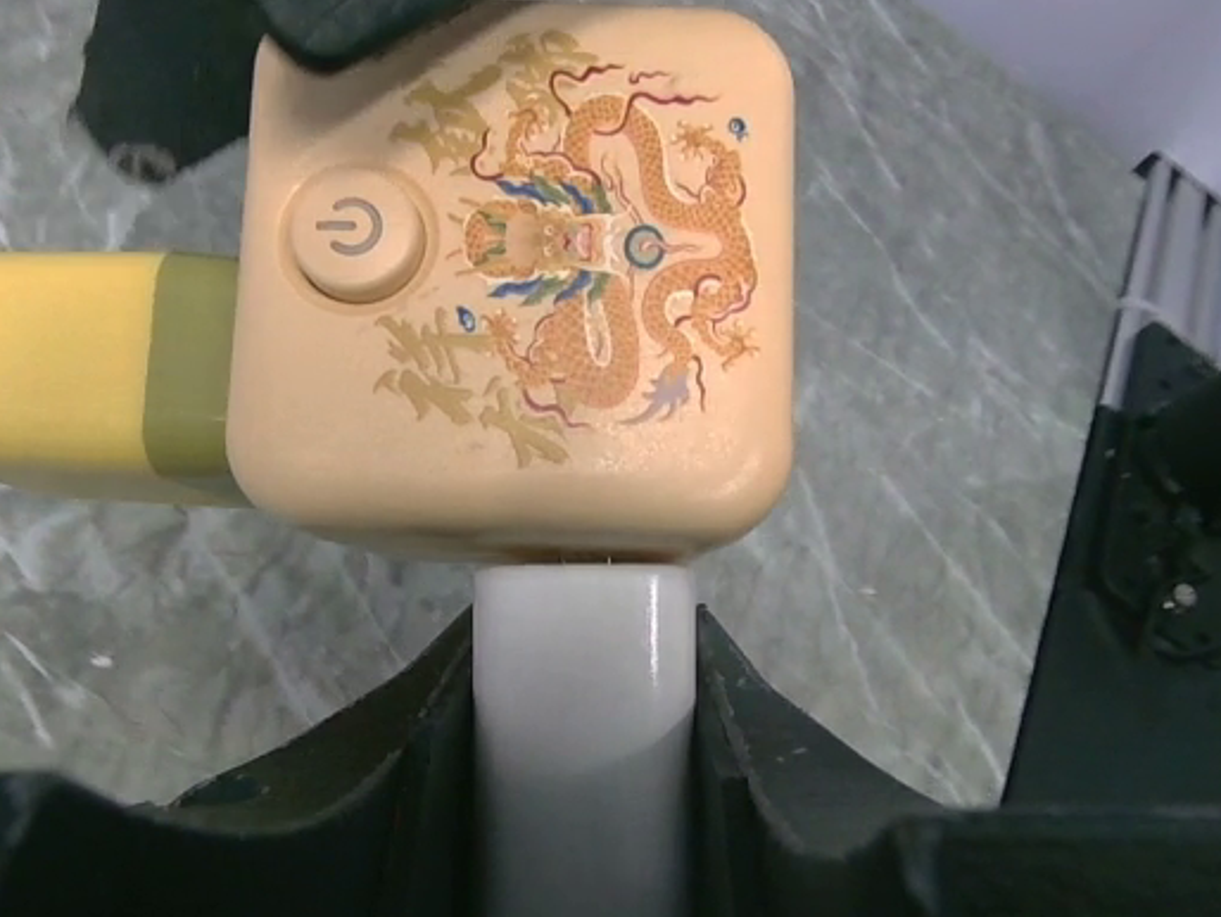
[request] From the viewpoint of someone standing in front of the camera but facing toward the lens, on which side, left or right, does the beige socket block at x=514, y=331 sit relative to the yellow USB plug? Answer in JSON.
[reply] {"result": "left"}
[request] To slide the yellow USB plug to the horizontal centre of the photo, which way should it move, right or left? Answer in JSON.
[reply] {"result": "right"}
